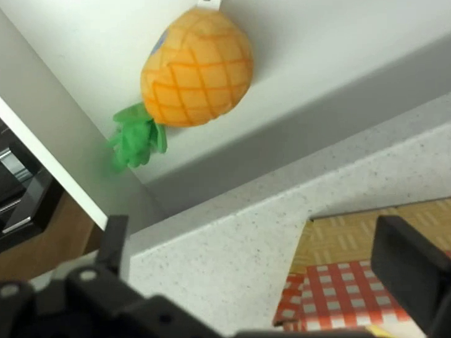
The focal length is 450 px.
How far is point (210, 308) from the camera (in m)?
0.352
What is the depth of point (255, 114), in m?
0.430
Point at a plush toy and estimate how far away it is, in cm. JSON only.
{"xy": [196, 75], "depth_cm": 31.3}
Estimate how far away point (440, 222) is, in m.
0.251
